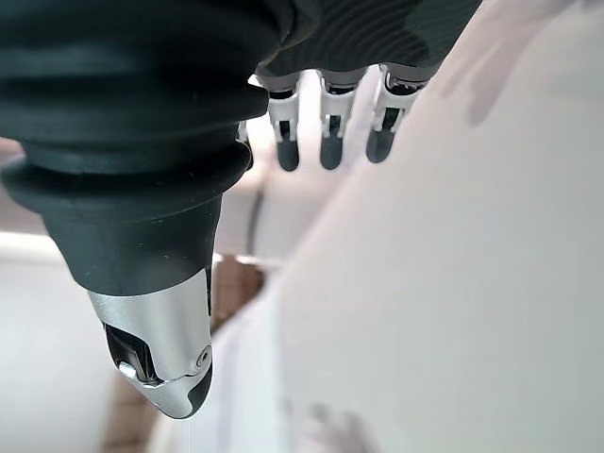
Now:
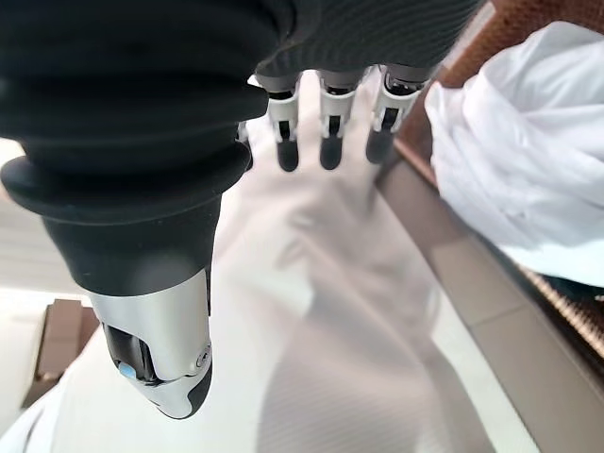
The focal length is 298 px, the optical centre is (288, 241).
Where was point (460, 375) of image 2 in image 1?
out of view
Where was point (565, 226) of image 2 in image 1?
out of view
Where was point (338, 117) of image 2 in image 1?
on the gripper
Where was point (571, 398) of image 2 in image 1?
out of view
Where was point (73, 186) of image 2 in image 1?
on the gripper
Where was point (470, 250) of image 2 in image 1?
out of view
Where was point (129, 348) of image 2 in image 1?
on the gripper
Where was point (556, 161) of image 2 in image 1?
out of view
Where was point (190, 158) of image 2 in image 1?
on the gripper
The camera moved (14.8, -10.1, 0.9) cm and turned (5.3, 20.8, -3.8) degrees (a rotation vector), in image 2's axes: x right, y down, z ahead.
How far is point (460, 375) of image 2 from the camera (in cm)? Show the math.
Match in image 1: out of view, so can't triangulate
Depth by eye ≈ 29.6 cm
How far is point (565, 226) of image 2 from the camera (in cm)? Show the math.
Match in image 1: out of view, so can't triangulate
Depth by eye ≈ 26.7 cm
